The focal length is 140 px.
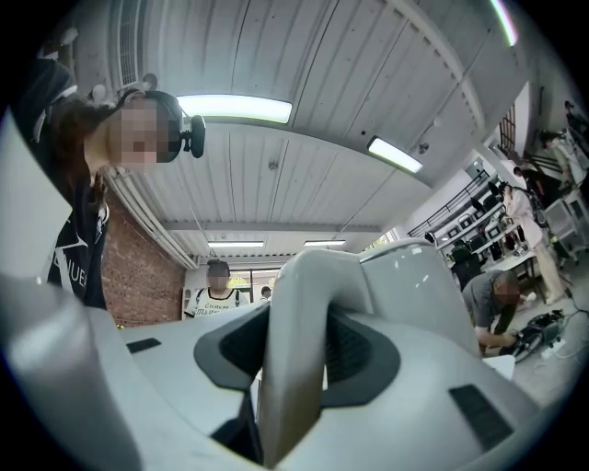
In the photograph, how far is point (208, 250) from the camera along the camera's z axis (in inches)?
147.59

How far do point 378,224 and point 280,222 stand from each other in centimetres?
295.2

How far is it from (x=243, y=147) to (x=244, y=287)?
13.133ft

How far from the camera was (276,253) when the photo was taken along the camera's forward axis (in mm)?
4547

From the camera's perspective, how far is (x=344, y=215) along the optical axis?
3.27m

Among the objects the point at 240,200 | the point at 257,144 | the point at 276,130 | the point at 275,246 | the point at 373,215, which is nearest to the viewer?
the point at 276,130

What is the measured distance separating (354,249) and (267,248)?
3.25 meters

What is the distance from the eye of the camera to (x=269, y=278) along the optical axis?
4514mm

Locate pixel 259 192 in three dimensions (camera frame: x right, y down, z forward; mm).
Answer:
(-619, -715, 2265)

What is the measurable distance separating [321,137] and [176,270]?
4599 mm

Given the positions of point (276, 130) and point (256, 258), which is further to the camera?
point (256, 258)

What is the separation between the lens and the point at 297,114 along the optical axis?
1310 millimetres

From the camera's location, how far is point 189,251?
3608 mm

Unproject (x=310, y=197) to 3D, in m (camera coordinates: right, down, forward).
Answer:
(0.268, -0.710, 2.571)

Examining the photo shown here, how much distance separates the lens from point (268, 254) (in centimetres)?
452.8

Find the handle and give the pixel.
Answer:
(293, 354)

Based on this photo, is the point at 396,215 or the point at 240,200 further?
the point at 396,215

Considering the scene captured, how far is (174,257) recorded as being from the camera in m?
2.93
